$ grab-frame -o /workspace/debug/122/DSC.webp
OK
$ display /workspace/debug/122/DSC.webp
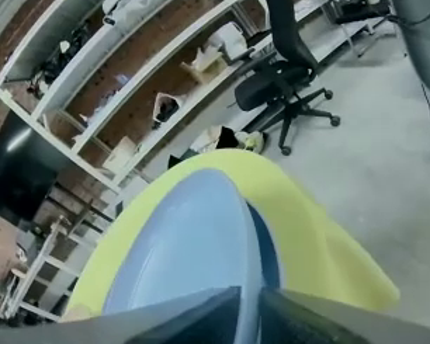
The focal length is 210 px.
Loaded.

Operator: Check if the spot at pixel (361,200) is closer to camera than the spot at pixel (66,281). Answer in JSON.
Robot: {"value": true}
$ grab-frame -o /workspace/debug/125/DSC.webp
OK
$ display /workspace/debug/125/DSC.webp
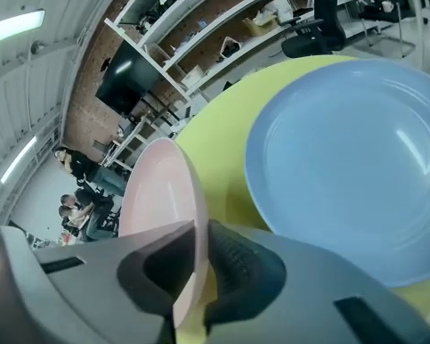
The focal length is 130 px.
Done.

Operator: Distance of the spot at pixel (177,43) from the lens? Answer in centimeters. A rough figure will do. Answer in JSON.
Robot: {"value_cm": 141}
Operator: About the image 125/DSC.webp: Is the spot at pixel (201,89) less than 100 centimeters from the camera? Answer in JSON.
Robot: {"value": false}
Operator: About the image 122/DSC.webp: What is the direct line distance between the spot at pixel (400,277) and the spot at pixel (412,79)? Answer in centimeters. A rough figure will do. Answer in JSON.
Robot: {"value_cm": 127}
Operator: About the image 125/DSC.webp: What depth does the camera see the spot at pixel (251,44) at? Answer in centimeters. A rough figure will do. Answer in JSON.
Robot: {"value_cm": 105}
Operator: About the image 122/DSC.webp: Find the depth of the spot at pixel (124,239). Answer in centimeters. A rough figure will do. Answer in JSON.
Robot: {"value_cm": 45}
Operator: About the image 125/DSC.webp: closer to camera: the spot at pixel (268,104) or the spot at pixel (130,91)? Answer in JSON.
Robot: {"value": "spot at pixel (268,104)"}
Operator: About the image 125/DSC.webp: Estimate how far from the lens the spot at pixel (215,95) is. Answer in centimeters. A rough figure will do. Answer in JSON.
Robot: {"value_cm": 208}
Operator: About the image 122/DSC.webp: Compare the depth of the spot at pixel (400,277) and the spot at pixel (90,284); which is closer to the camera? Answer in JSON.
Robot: {"value": "spot at pixel (90,284)"}
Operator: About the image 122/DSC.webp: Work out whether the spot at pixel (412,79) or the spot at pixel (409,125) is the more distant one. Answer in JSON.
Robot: {"value": "spot at pixel (412,79)"}
